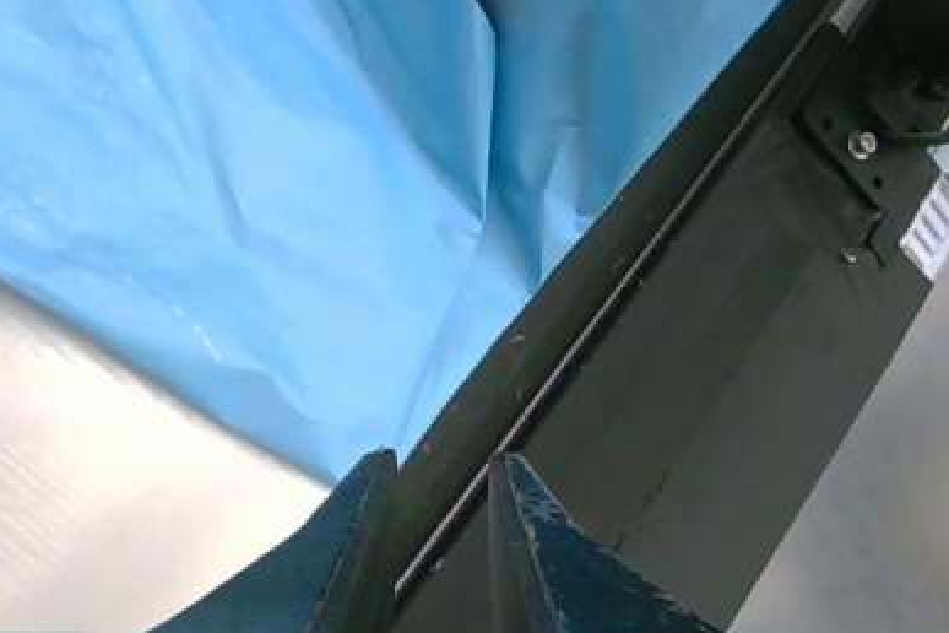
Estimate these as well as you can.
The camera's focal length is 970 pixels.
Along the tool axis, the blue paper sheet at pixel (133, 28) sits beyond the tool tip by 20 cm.
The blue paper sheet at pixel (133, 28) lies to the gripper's left.
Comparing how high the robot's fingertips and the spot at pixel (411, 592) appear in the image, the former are higher.
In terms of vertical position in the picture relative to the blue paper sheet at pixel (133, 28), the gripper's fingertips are further down.
